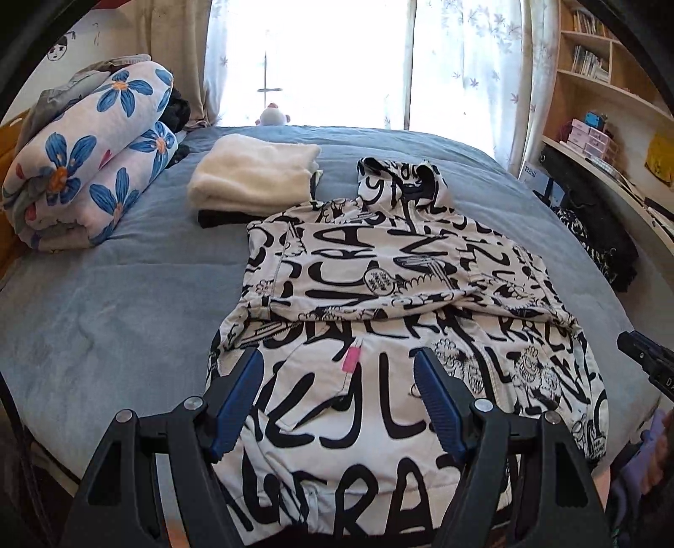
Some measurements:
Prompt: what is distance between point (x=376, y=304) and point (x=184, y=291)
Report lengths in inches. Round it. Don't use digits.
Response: twelve inches

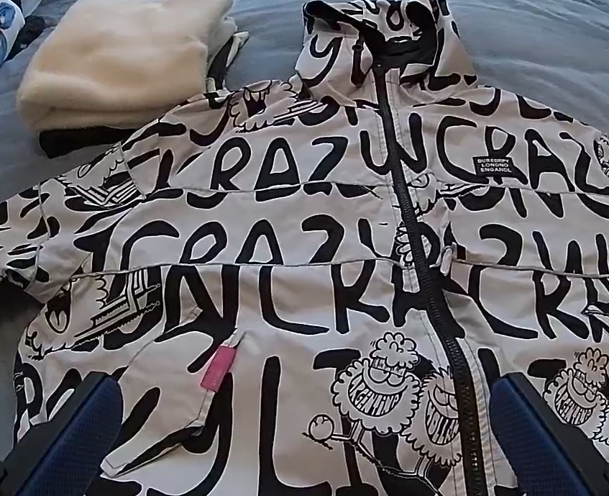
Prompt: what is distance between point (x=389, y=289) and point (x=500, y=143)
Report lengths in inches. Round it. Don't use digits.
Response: ten inches

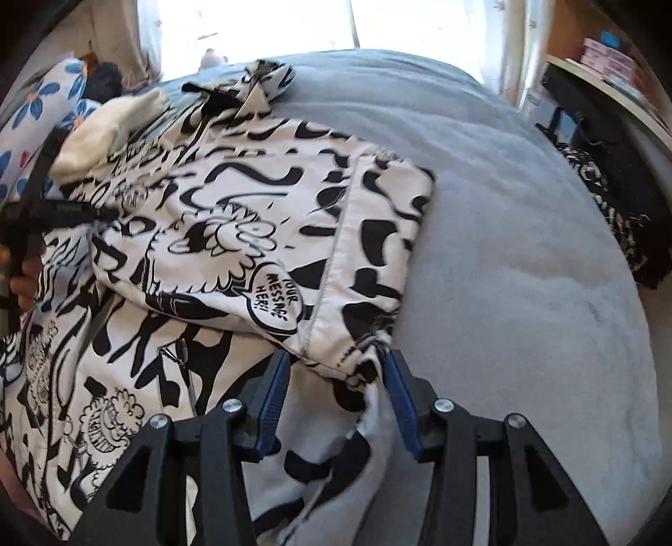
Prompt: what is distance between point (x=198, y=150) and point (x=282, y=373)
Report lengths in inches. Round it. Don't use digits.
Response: fourteen inches

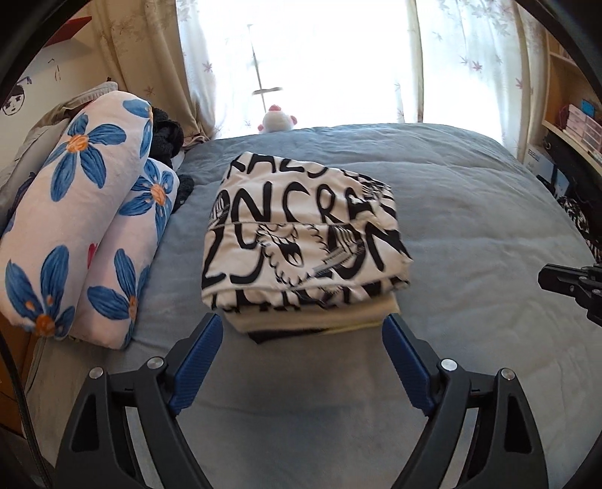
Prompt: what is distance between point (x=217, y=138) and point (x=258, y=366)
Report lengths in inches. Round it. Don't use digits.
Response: forty-six inches

